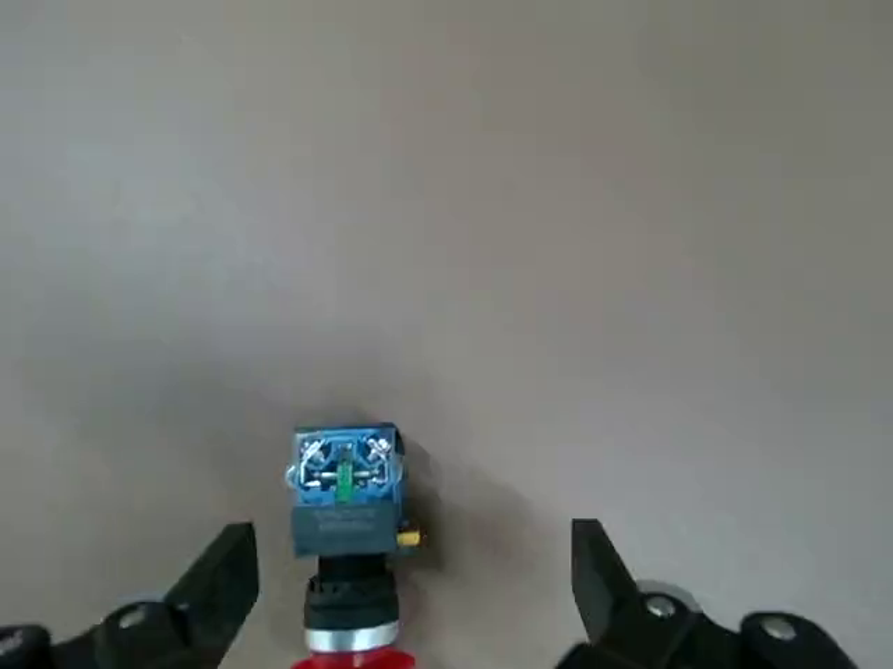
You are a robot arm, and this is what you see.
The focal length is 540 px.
Question: Estimate the distance between the camera and the push button switch near 345,537.
[A] 20.7 cm
[B] 10.4 cm
[C] 14.7 cm
Answer: C

Question: Left of the end effector or right of it, where's the push button switch near 345,537?
[A] left
[B] right
Answer: A

